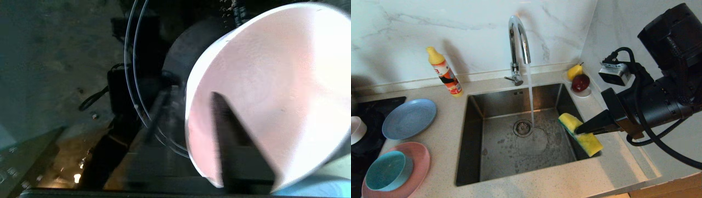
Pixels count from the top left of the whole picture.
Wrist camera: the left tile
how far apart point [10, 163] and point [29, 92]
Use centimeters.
My estimate is 6.1 cm.
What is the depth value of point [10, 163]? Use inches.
Around 5.7 in.
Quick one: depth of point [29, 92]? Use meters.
Approximately 0.160 m.
